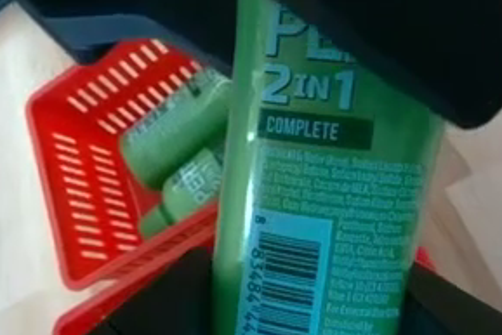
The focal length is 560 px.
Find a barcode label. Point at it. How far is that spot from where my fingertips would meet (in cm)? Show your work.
Where the fingertips would meet: pixel (291, 273), depth: about 11.0 cm
Barcode label: pixel (290, 238), depth: about 8.2 cm
Ahead = object depth - fingertip depth = 8.2 - 11.0 = -2.8 cm
Right of the fingertips: about -0.3 cm
Down from the fingertips: about -1.0 cm
Total distance = sqrt(ahead^2 + right^2 + down^2) = sqrt((-2.8)^2 + (-0.3)^2 + (-1.0)^2) = 3.0 cm
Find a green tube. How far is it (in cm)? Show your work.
Position in the image: (332, 136)
Opposite edges: (219, 206), (418, 225)
Apparent size = sqrt((418 - 219)^2 + (225 - 206)^2) = 200 px
Real size: about 3.1 cm
Distance = focal length * real size / apparent size = 560 * 3.1 / 200 = 8.7 cm
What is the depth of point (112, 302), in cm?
27.1
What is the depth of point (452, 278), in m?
0.26
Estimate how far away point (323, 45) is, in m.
0.08
